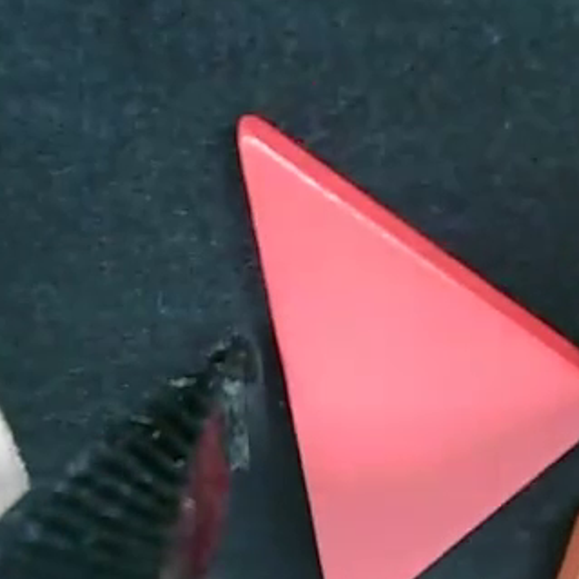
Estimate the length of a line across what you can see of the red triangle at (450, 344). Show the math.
Physical size ≈ 4.0 cm
Edge pixels: (285, 377), (547, 325)
Size in pixels = √((547 − 285)² + (377 − 325)²) = 267 px
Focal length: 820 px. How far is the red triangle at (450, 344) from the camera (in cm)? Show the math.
Depth = focal length × physical size / size in pixels = 820 × 4.0 / 267 = 12.3 cm
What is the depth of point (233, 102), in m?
0.109
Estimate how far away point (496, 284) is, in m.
0.122
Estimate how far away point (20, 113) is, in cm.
10.9
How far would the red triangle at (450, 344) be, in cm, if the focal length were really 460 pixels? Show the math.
Depth = focal length × physical size / size in pixels = 460 × 4.0 / 267 = 6.9 cm
